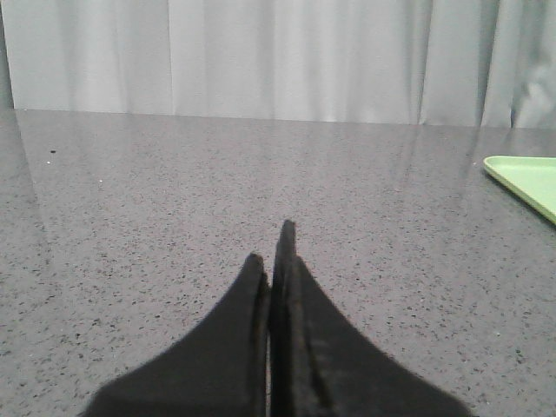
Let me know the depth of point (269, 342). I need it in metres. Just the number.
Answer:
0.103
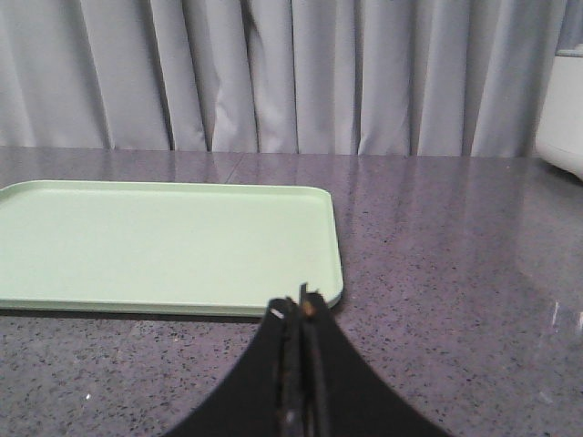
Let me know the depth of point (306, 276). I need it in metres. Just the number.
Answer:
0.355
